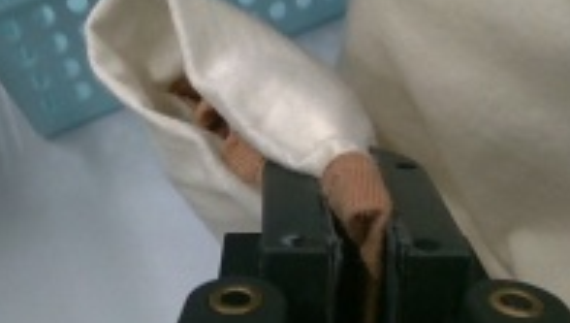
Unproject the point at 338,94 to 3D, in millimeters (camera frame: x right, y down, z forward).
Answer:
(10, -12, 115)

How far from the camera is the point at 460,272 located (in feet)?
0.242

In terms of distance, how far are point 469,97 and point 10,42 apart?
0.706ft

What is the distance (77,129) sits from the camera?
1.048 ft

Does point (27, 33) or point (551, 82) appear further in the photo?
point (27, 33)

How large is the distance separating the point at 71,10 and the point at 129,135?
70mm

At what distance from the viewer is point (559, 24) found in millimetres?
95

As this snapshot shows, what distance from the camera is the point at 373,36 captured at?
11.9 cm

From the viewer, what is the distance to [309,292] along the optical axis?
7.7cm

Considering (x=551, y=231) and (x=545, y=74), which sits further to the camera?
(x=551, y=231)

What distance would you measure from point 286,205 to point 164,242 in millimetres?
194

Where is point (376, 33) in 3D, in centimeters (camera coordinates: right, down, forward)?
(1.7, -2.4, 11.8)

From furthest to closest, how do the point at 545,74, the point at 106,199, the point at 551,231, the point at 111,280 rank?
the point at 106,199 → the point at 111,280 → the point at 551,231 → the point at 545,74

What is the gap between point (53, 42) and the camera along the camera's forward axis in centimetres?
27.5

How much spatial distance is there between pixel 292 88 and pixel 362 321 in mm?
44

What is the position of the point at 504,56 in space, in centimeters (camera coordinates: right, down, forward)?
(3.6, -1.7, 10.3)

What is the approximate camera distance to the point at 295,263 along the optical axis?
7.6 cm

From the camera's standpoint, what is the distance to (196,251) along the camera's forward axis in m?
0.267

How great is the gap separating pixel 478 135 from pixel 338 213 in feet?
0.138

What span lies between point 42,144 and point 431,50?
0.834ft

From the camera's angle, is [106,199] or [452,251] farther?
[106,199]

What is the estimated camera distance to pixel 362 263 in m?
0.085

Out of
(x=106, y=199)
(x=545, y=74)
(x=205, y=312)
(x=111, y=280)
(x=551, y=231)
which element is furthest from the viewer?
(x=106, y=199)
